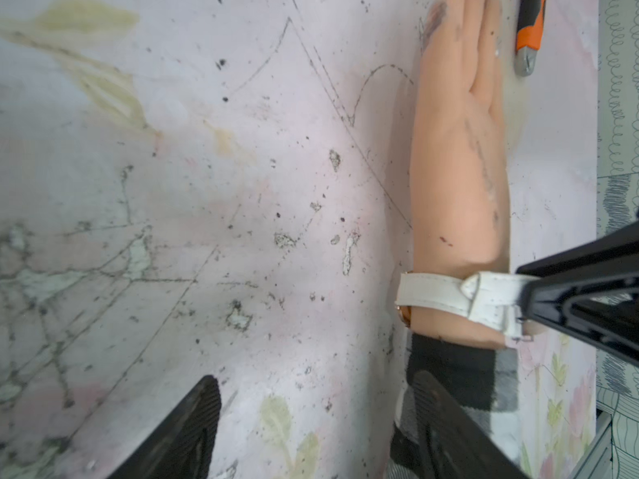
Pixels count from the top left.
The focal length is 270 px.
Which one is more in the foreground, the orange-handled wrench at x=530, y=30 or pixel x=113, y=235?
Pixel x=113, y=235.

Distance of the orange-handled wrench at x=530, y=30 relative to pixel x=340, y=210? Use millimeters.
270 mm.

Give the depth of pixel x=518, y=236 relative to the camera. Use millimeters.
271 mm.

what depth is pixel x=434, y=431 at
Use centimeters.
8.3 cm.

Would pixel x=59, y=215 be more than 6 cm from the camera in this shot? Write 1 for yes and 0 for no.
1

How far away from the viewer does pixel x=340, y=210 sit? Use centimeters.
14.8 cm.

